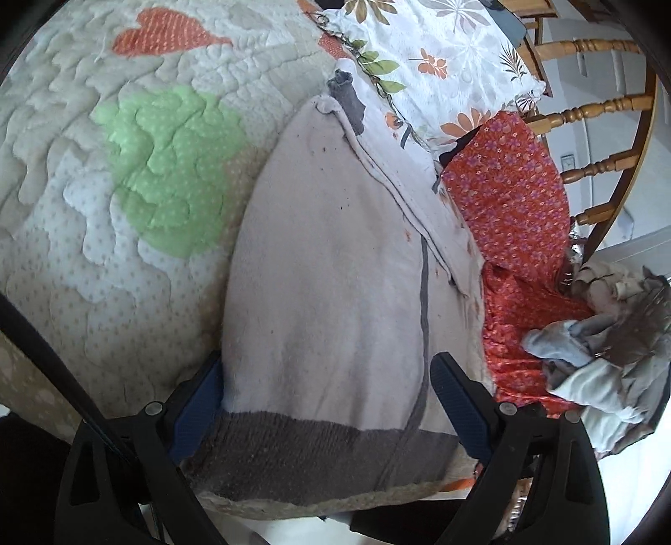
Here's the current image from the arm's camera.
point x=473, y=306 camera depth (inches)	23.0
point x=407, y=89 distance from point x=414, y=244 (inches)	13.1
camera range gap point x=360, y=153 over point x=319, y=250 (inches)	3.5
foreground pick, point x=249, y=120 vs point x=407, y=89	point x=249, y=120
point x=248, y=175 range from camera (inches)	4.9
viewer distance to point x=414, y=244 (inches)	11.9
